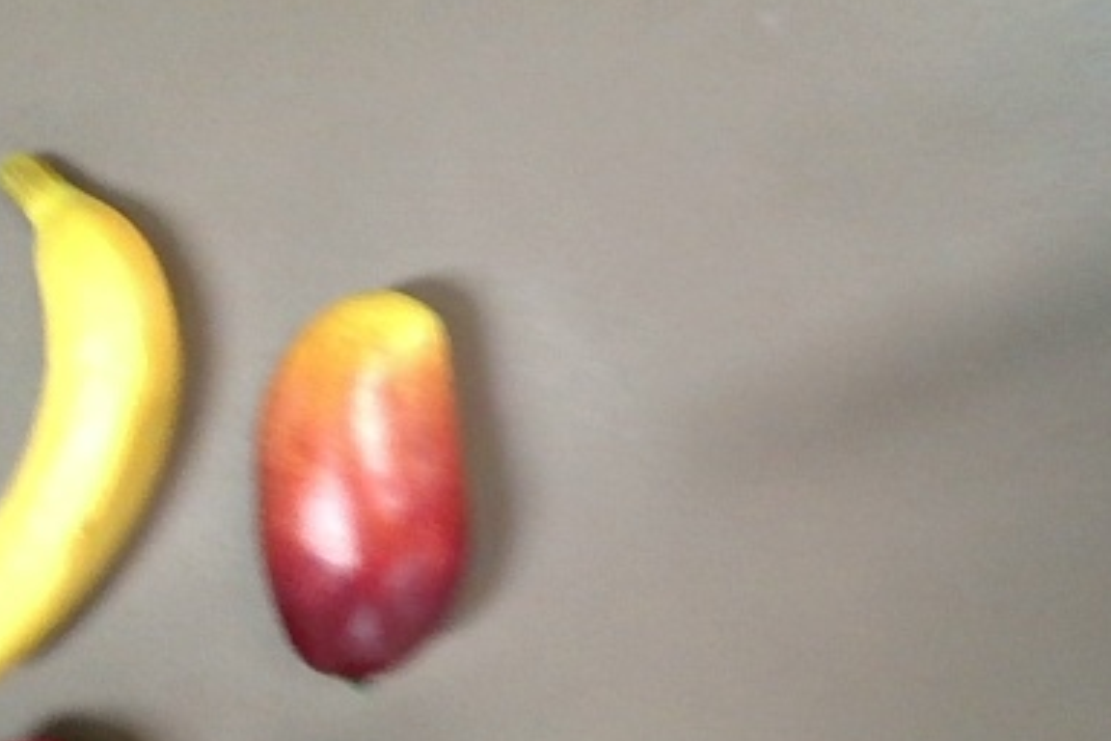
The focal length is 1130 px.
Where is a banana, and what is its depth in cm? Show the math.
Location: (67, 507)
Endpoints: (10, 668), (106, 203)
Apparent size = sqrt((106 - 10)^2 + (668 - 203)^2) = 475 px
Physical size: about 16.2 cm
Depth = focal length * physical size / apparent size = 1130 * 16.2 / 475 = 38.5 cm
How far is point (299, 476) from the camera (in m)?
0.33
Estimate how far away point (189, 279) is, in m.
0.38
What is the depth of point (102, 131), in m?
0.38
